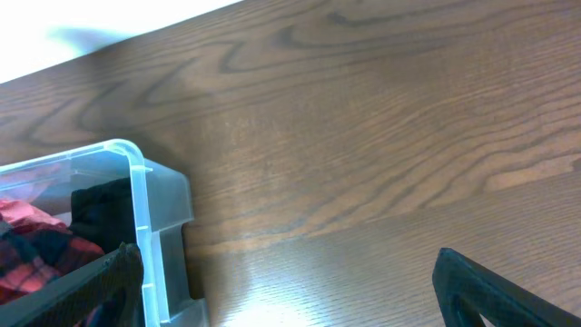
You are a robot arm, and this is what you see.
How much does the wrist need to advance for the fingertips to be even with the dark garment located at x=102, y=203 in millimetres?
Around 239 mm

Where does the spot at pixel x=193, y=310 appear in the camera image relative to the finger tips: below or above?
Below

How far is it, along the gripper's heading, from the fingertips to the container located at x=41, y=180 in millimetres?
Around 207 mm

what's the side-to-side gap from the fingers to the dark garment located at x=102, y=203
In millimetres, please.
235 mm to the left

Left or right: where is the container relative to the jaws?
Left

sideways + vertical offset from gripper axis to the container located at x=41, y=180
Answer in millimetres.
270 mm to the left / 79 mm down

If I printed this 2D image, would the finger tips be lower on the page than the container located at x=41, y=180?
Yes

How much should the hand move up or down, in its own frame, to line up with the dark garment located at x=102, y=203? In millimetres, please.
129 mm down

